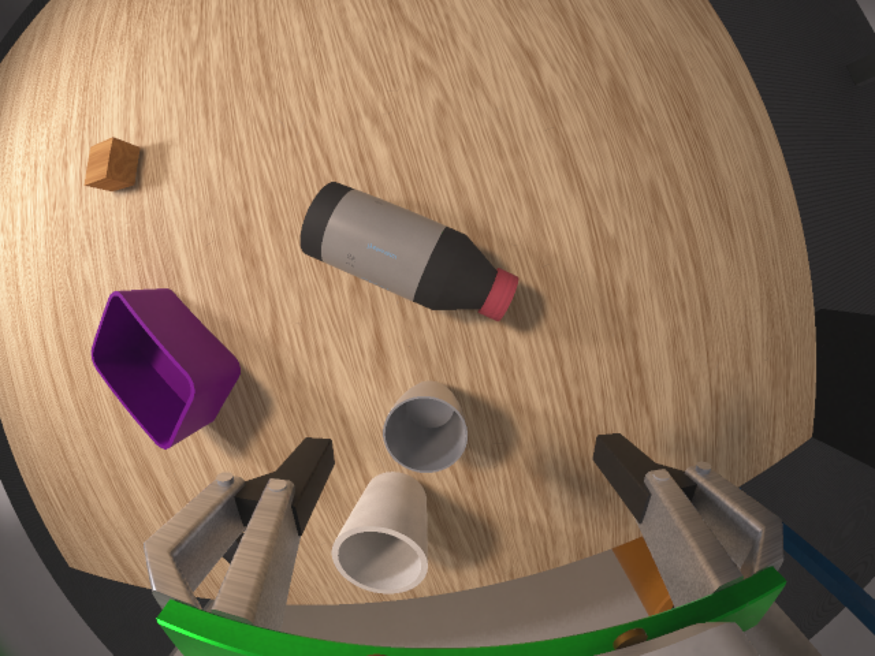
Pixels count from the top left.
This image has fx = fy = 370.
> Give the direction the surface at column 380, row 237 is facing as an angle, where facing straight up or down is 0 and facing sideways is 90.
5°
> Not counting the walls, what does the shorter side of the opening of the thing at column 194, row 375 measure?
67 millimetres
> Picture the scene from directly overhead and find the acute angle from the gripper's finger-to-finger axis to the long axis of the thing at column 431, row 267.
24°
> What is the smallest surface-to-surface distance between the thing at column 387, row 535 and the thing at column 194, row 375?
126 millimetres
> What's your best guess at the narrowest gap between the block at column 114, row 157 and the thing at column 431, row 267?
217 millimetres
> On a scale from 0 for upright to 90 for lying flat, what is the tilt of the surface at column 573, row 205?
90°
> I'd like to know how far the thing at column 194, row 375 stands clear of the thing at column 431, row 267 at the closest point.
105 millimetres
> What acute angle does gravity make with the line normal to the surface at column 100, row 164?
1°
